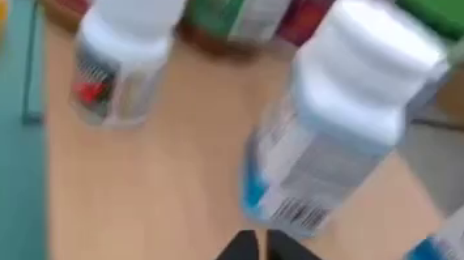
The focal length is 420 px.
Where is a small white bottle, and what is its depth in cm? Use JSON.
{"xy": [328, 132], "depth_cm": 13.7}
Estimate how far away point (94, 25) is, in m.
0.151
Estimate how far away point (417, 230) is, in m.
0.213
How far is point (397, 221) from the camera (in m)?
0.214
